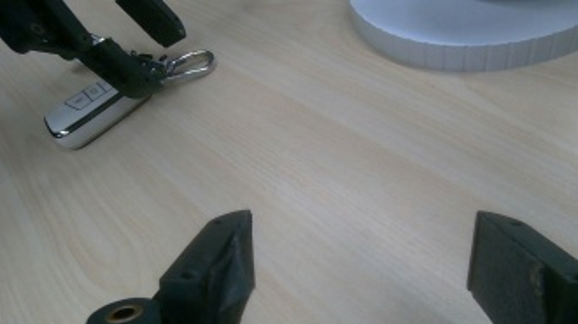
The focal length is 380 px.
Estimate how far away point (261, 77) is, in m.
0.237
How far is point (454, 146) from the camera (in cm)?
17.8
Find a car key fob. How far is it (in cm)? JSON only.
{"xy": [97, 109], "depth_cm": 23.4}
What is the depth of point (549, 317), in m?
0.071
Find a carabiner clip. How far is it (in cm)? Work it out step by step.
Pixel: (195, 65)
Opposite edges: (166, 72), (214, 59)
Apparent span = √((214 - 166)² + (72 - 59)²) = 50 px
Real span ≈ 3.2 cm
Distance = focal length · real span / apparent span = 380 · 3.2 / 50 = 24.3 cm
